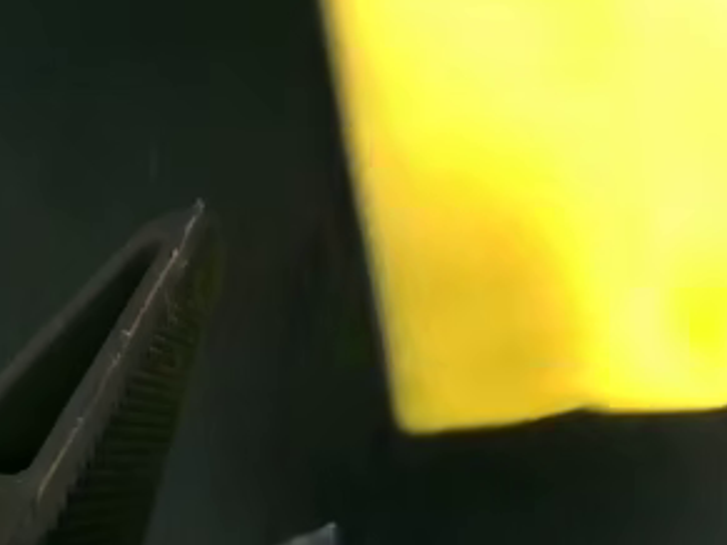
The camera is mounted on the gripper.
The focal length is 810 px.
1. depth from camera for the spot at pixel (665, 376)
Depth: 7.8 inches.
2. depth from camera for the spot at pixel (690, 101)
Depth: 7.8 inches.
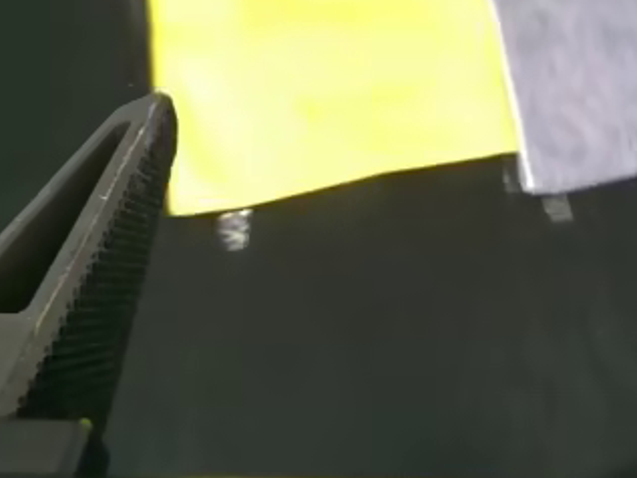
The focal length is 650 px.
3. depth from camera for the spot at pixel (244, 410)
Depth: 16.4 inches.
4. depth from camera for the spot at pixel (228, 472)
Depth: 16.0 inches.
